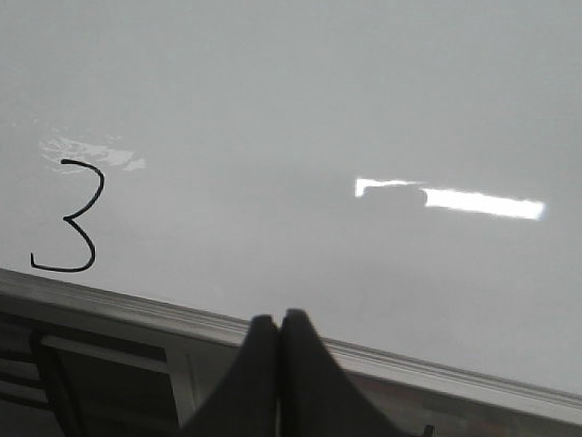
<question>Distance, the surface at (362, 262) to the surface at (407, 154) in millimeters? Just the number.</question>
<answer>76</answer>
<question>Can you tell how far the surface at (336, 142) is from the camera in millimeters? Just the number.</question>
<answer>342</answer>
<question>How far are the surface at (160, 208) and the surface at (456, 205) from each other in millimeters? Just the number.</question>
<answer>202</answer>
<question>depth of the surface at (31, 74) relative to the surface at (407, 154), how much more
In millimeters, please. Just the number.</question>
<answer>56</answer>
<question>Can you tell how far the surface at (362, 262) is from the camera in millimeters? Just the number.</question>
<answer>345</answer>
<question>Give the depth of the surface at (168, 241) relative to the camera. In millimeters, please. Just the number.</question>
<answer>373</answer>
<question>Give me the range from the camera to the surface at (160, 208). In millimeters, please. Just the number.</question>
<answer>373</answer>
